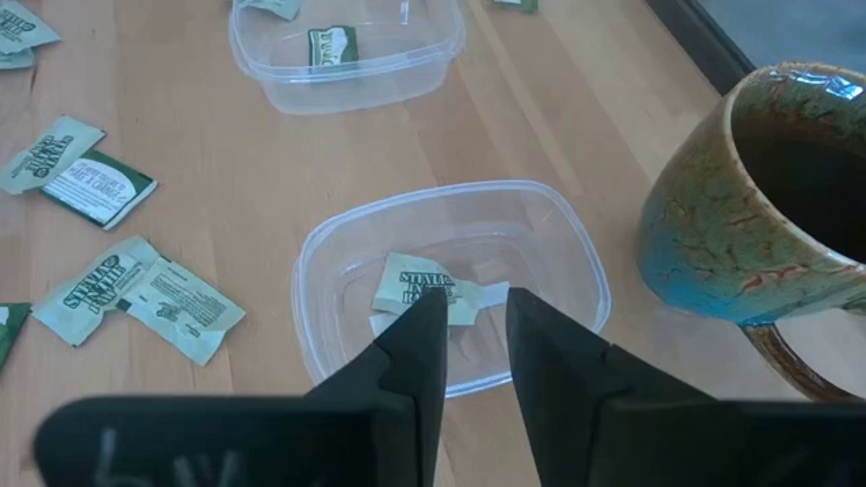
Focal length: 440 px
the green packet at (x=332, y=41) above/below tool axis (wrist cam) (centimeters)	8.1 up
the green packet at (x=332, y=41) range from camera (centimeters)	32.7
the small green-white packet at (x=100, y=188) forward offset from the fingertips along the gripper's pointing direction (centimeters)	16.2
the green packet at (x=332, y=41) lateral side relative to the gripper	left
